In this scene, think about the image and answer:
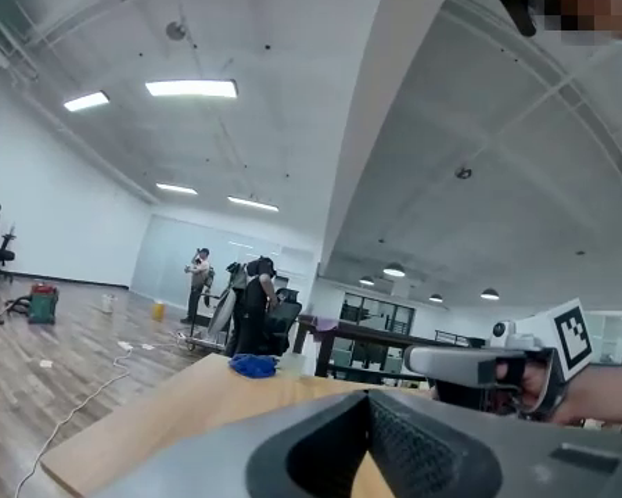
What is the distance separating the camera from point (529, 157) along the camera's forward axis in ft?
6.154

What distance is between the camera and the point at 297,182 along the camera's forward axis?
5.138 m

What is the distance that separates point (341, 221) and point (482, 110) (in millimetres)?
2275

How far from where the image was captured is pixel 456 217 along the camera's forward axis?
376.2 cm

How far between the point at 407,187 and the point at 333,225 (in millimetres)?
1816

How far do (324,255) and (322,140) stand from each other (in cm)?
252.5

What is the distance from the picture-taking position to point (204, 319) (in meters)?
2.669

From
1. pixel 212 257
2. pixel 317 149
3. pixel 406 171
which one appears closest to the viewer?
pixel 406 171

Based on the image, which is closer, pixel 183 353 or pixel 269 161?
pixel 183 353

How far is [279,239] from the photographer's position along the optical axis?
6067 mm

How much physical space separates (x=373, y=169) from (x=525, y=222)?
326.8cm

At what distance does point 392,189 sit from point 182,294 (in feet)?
19.416

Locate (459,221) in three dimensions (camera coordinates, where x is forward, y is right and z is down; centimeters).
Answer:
(383.3, 313.5, -72.0)

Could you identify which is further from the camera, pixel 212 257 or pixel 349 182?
pixel 212 257

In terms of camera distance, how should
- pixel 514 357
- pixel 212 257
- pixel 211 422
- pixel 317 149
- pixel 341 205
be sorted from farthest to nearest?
pixel 212 257
pixel 317 149
pixel 341 205
pixel 211 422
pixel 514 357

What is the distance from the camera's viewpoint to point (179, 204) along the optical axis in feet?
20.251

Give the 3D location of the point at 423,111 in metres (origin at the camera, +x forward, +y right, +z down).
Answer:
(2.242, 1.303, -1.814)

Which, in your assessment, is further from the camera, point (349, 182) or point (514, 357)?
point (349, 182)

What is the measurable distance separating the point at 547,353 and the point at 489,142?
10.848ft

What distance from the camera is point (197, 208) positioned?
6160 millimetres

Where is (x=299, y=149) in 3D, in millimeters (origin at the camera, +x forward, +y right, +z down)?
(3997, -257, -1908)

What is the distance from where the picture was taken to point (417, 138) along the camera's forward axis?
8.652 ft

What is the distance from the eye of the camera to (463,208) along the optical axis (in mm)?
3456
